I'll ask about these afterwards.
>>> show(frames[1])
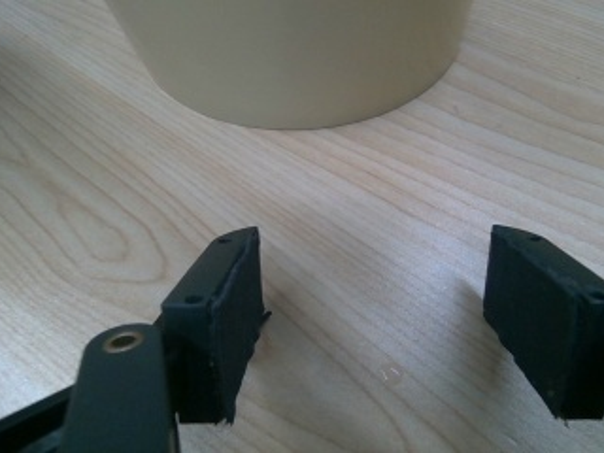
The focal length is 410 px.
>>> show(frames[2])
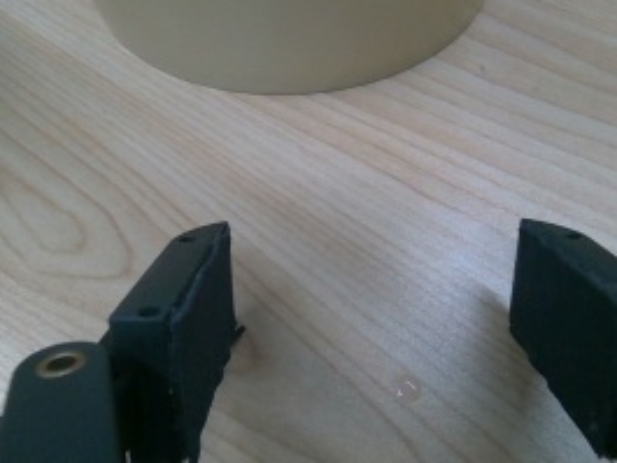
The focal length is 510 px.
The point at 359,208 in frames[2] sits 122 millimeters from the camera.
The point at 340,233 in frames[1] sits 120 millimeters from the camera.
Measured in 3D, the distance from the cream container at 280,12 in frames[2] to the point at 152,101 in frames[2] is 47 millimeters.
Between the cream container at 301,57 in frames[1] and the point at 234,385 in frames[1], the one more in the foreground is the point at 234,385 in frames[1].
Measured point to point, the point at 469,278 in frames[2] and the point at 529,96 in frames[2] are 61 millimeters apart.
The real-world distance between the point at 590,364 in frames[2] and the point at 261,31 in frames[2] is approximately 100 millimeters.
